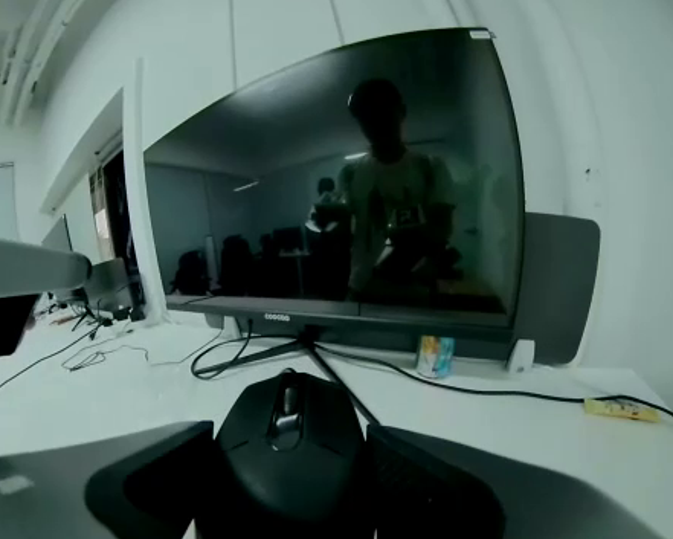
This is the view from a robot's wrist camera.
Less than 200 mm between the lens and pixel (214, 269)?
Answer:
No.
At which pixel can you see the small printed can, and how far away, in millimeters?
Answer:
(434, 358), 324 mm
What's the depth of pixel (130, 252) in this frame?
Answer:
1195 mm.
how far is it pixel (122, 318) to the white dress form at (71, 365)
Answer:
Not in view.
